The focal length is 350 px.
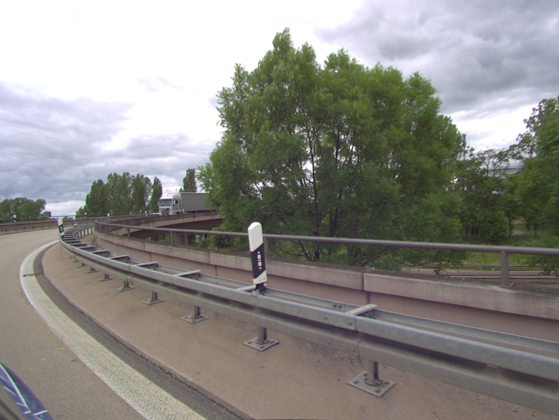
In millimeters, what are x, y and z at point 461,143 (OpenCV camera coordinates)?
(4780, -1696, 9026)

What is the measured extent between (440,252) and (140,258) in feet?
23.1

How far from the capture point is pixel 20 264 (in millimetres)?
10781

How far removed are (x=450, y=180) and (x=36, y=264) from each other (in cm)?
1205

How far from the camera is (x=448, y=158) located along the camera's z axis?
8.58 metres

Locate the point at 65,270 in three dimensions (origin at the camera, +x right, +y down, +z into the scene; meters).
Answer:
(-5.36, 1.48, 8.89)

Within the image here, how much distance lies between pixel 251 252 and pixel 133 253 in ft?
204

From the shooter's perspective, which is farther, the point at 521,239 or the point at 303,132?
the point at 303,132

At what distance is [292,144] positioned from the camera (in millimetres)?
6626

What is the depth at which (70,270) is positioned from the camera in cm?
891

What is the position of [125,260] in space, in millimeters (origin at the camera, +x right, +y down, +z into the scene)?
(-4276, 1369, 9792)

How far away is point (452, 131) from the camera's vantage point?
9.12m

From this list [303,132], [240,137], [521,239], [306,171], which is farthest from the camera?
[240,137]

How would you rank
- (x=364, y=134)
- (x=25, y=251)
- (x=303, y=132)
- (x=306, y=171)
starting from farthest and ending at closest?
(x=25, y=251), (x=364, y=134), (x=303, y=132), (x=306, y=171)

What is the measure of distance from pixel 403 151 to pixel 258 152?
3.31 meters

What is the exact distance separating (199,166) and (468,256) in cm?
770

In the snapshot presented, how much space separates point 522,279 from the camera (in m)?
19.3

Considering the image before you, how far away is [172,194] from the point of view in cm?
5686

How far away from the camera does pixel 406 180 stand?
6.86 meters

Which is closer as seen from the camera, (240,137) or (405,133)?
(405,133)

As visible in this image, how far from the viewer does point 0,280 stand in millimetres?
8186

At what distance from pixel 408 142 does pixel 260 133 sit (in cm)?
398

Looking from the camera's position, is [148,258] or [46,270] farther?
[46,270]
